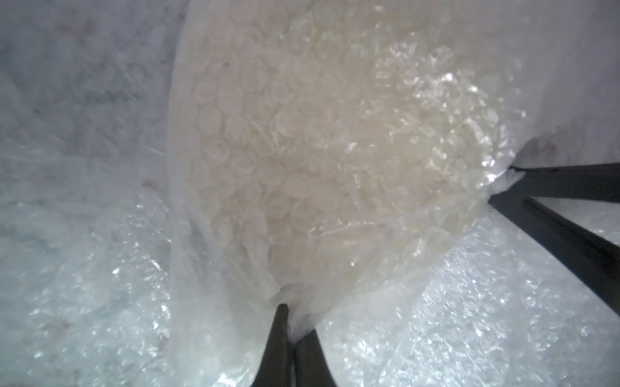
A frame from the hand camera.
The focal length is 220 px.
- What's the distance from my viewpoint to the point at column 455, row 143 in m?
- 0.090 m
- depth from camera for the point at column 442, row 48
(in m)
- 0.081 m
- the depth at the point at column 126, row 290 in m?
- 0.111 m
